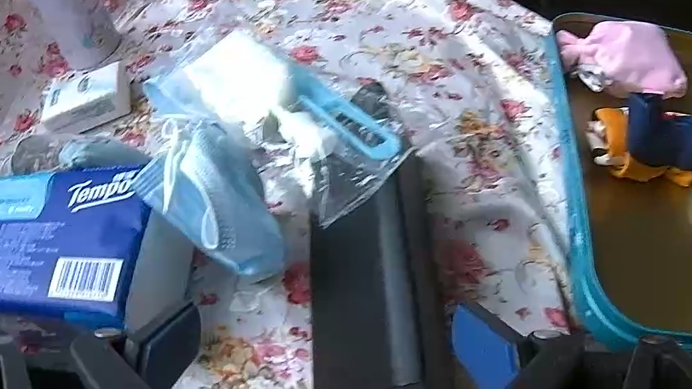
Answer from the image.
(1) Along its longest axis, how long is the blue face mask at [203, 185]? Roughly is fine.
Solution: About 7 centimeters.
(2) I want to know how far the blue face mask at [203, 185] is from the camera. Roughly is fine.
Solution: About 21 centimeters from the camera.
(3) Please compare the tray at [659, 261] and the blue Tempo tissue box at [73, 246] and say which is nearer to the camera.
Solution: The blue Tempo tissue box is in front.
